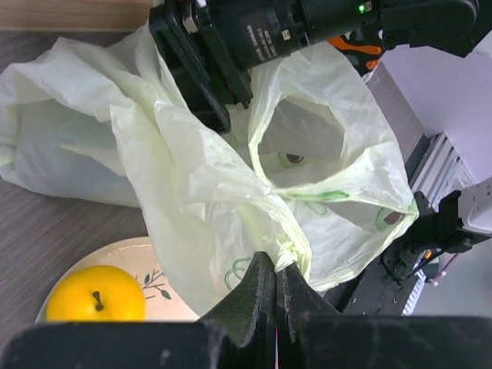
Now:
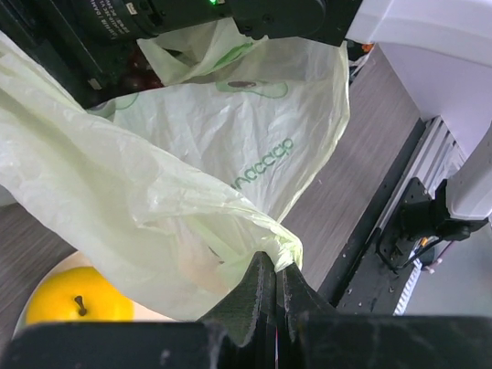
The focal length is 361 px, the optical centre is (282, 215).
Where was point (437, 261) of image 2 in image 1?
[441, 274]
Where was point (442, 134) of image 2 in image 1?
[445, 150]
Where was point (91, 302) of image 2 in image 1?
[108, 298]
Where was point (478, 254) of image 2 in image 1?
[483, 268]
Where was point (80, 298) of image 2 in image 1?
[97, 293]
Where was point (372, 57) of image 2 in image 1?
[376, 74]
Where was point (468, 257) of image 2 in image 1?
[472, 271]
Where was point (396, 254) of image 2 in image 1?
[400, 265]
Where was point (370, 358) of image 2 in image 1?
on the gripper
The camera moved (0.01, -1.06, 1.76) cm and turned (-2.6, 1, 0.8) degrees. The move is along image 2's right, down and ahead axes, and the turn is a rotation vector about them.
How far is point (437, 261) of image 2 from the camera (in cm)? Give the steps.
In image 1: (441, 274)
Lens distortion: small
Corrected for the turn = (441, 274) rotated by (2.6, -1, -0.8) degrees = (433, 255)
Shift in y = 255 - 261 = -6 px, too small to triangulate
Depth ≈ 68.6 cm
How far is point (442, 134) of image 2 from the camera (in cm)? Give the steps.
In image 1: (445, 150)
Lens distortion: small
Corrected for the turn = (445, 150) rotated by (2.6, -1, -0.8) degrees = (438, 131)
Shift in x = 438 - 442 = -4 px, too small to triangulate
Depth ≈ 80.4 cm
